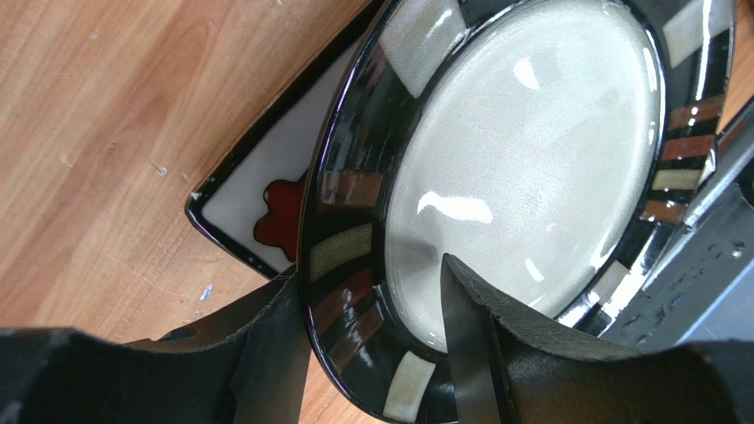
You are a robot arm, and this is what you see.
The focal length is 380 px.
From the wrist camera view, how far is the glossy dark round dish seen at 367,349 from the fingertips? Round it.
~3 centimeters
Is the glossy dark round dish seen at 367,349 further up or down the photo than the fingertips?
down
